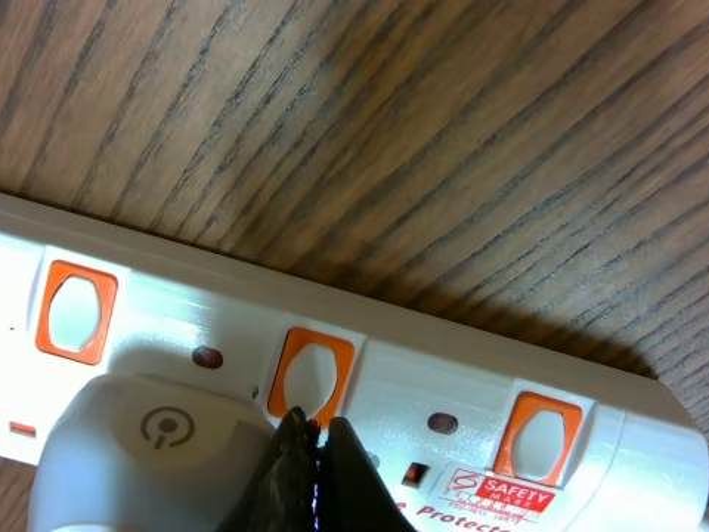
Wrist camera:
### Next, the distance between the socket located at x=182, y=296 and the spot at x=315, y=172. Use m. No need to be exact.
0.04

### Which of the spot at x=451, y=306 or the socket located at x=182, y=296 is the shorter distance from the camera?
socket located at x=182, y=296

### I need the depth offset of the spot at x=237, y=280 relative to the spot at x=313, y=495, please. Use m. No need to be exact.
0.04

